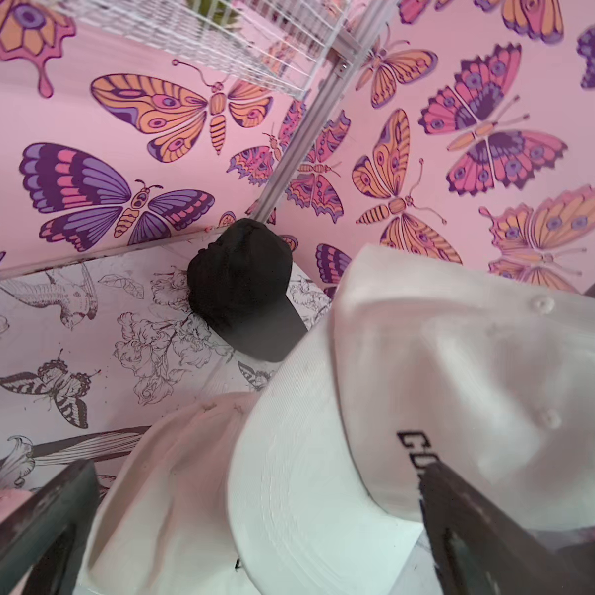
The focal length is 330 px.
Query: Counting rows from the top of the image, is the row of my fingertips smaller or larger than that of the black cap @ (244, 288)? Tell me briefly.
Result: The row number is larger for the fingertips.
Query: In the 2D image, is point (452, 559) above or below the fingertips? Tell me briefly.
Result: In the 2D image, point (452, 559) is below the fingertips.
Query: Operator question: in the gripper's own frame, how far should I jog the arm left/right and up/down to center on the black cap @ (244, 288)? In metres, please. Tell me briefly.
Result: Go 0.025 metres to the left and 0.133 metres down.
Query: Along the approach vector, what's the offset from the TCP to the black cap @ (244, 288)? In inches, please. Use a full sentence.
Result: The gripper's remaining advance to be level with the black cap @ (244, 288) is 15.1 inches.
